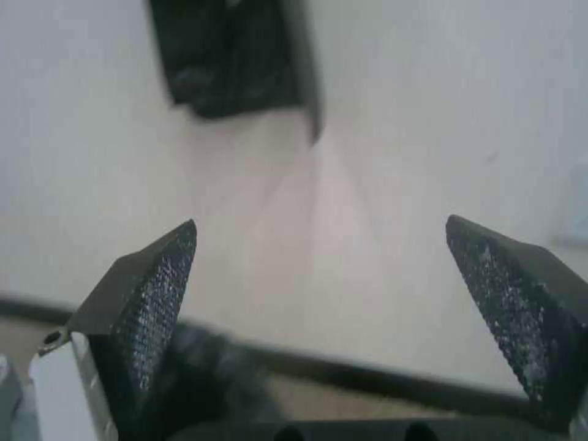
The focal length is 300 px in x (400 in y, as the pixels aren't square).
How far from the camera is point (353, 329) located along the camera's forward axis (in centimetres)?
56.8

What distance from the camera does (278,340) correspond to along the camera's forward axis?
1.979 ft

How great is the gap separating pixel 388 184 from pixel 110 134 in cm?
45.8

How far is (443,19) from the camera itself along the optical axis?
0.36m

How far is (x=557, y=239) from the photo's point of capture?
0.44 meters

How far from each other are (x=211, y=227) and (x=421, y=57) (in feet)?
1.26

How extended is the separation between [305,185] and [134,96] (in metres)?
0.29

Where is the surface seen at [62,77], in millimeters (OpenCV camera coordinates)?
(-373, -171, 473)

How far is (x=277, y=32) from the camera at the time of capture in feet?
1.20

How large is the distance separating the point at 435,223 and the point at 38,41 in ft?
2.13

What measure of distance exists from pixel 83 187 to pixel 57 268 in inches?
7.67

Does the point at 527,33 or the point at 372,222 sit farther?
the point at 372,222

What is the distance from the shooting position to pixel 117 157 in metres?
0.51

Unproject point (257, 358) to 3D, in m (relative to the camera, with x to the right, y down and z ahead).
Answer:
(-0.079, 0.216, 0.622)

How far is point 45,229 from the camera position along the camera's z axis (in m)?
0.60

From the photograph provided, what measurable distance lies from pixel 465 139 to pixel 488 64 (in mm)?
75

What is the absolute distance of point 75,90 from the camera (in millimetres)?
477

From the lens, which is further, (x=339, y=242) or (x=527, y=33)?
(x=339, y=242)

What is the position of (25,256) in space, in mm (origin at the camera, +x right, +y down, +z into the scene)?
(-582, 59, 637)

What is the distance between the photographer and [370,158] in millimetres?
443

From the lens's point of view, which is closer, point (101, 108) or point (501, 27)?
point (501, 27)
